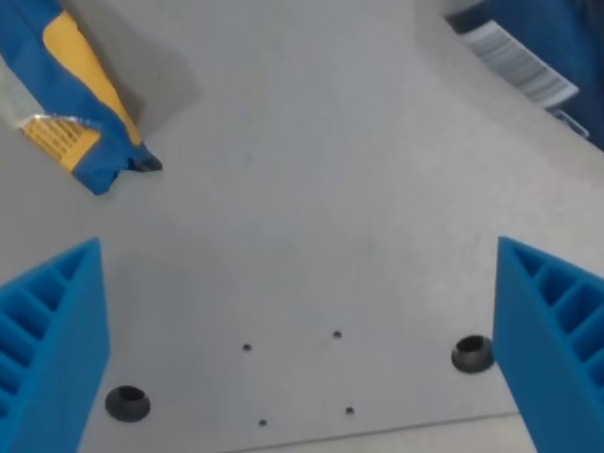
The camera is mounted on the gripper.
| camera-to-point column 203, row 293 distance | 15 in. |
| depth of point column 315, row 253 | 14 in. |
| point column 201, row 359 → point column 328, row 342 length | 2 in. |
